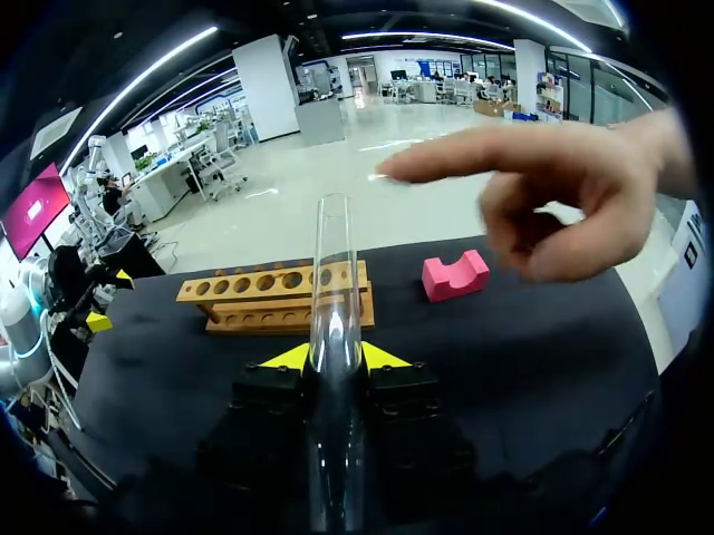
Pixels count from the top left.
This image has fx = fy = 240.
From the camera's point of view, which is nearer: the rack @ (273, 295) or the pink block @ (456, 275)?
rack

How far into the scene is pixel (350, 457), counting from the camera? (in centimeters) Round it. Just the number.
7

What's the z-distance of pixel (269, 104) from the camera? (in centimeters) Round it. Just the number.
401

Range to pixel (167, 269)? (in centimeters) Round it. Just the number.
179

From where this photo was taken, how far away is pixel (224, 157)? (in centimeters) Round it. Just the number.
269

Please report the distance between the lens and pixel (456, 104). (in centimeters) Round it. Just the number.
501

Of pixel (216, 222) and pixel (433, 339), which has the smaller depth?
pixel (433, 339)

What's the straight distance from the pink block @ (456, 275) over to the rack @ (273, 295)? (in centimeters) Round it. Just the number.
22

